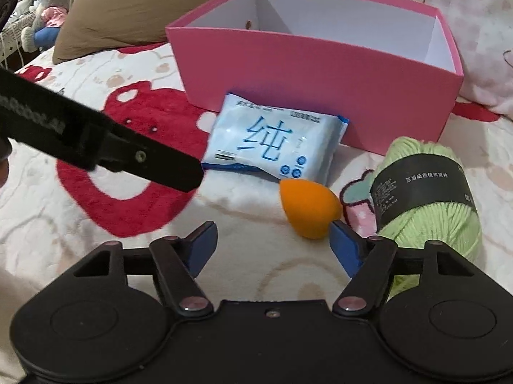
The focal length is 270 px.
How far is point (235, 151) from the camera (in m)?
0.238
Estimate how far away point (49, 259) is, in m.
0.164
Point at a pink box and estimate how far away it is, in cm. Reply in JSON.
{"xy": [377, 60], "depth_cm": 17.9}
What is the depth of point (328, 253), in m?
0.189
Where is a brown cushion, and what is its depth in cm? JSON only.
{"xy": [125, 3], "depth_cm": 42.9}
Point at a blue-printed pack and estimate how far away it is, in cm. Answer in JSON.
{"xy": [283, 142], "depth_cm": 23.2}
